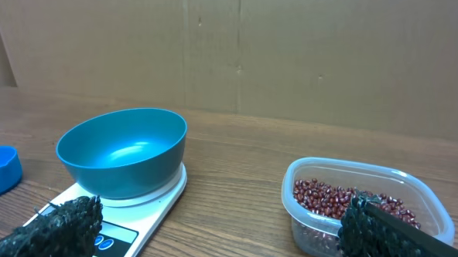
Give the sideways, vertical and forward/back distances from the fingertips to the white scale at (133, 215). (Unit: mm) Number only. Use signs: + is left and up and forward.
[116, -170, 161]

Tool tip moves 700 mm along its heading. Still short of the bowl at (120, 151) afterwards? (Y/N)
N

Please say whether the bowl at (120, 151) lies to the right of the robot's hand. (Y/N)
N

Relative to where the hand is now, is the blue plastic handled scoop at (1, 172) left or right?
left

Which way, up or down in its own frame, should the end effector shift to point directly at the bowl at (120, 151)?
down

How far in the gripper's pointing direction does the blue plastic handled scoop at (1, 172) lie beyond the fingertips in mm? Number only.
227

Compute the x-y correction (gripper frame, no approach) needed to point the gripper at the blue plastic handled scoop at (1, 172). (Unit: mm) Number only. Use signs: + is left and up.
[334, -155]

